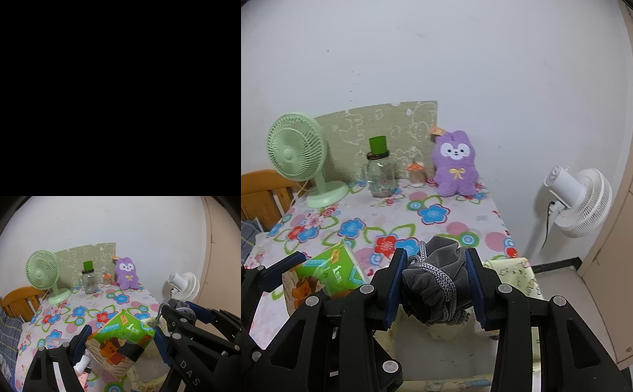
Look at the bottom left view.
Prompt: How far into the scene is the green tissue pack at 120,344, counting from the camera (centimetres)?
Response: 9.2 centimetres

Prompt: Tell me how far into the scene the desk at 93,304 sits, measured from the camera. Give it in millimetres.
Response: 440 millimetres

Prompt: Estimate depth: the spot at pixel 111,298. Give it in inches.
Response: 18.9 inches

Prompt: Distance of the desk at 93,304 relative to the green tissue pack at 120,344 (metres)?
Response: 0.374 metres

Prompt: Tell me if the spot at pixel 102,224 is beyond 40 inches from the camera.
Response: no

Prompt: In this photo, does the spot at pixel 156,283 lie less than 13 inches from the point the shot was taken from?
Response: no

